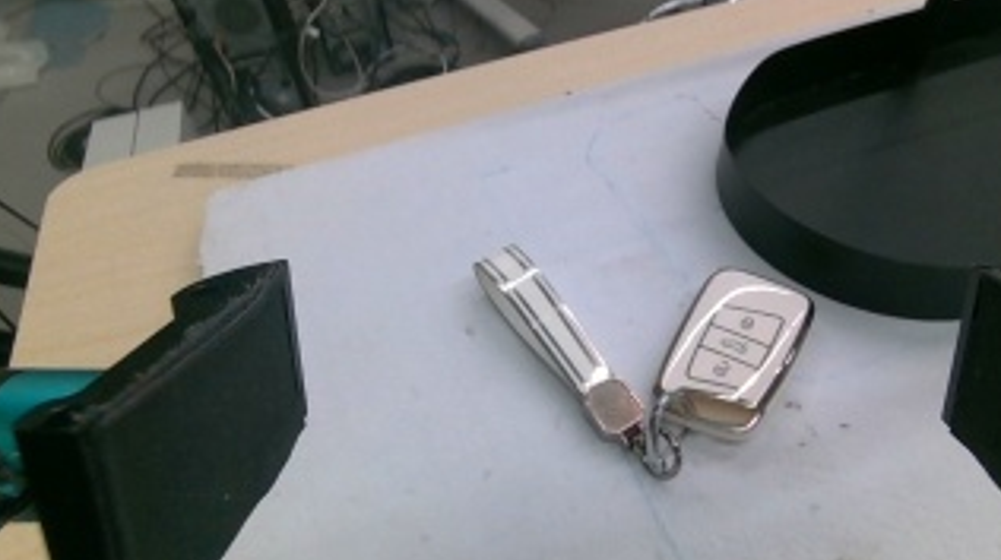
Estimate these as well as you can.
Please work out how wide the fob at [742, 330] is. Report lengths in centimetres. It's about 4 centimetres across.
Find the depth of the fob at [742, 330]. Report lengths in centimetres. Maybe 24 centimetres.
